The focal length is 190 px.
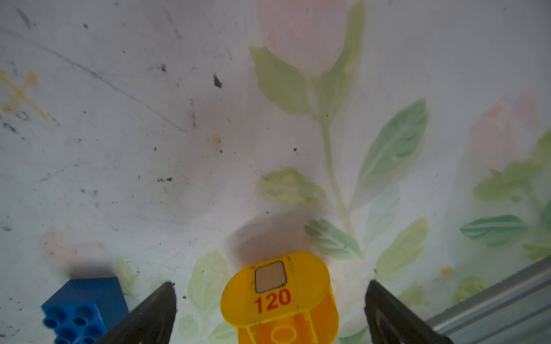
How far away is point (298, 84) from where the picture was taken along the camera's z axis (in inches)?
3.90

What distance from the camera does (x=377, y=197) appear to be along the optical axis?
12.2 cm

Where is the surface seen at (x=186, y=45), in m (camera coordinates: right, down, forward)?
(-0.040, -0.059, 0.091)

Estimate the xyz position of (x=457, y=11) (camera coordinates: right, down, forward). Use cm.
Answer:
(8.9, -7.5, 9.2)

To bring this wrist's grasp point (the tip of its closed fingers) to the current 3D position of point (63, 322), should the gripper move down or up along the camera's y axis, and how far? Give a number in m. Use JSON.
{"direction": "down", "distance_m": 0.030}

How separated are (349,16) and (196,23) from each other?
2.82 inches

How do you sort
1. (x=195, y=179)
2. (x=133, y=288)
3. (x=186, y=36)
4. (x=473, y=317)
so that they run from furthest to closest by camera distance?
(x=473, y=317)
(x=133, y=288)
(x=195, y=179)
(x=186, y=36)

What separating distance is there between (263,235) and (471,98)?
139mm

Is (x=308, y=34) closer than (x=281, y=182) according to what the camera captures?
Yes

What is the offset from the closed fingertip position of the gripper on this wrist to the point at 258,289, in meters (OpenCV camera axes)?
(-0.008, 0.008, 0.016)

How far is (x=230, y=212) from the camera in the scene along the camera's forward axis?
12.0 centimetres

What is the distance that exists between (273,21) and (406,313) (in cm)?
12.6

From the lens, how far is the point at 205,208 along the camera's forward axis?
0.389 feet

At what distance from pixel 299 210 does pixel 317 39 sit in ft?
0.283

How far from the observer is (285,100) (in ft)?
0.332

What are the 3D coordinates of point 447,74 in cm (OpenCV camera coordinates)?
(9.3, -5.1, 10.1)

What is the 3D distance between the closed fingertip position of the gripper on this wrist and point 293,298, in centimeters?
1.4

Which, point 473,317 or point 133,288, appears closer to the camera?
point 133,288

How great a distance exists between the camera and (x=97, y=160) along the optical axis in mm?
106

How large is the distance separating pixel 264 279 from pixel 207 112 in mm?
95

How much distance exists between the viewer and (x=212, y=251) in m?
0.129

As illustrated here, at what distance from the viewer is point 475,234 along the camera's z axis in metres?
0.134

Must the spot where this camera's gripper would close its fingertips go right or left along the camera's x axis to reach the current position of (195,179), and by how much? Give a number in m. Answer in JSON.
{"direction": "left", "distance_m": 0.045}

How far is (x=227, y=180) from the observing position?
0.372ft

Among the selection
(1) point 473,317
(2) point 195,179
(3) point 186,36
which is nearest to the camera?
(3) point 186,36

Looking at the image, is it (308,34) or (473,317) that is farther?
(473,317)

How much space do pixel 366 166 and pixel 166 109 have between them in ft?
0.378
